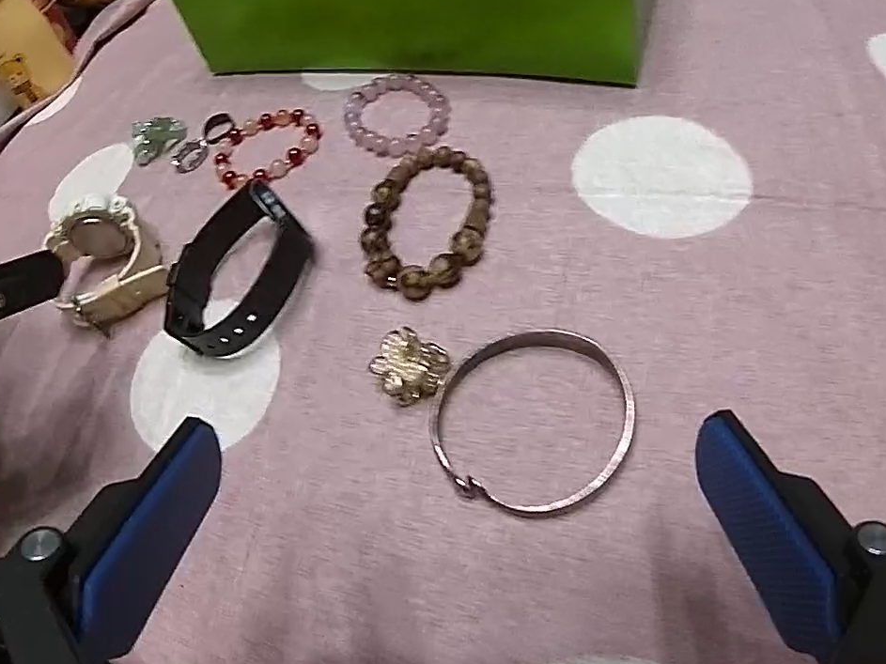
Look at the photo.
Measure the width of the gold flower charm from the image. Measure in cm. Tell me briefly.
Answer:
2.3 cm or so.
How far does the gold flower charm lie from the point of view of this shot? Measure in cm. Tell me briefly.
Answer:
17.7 cm.
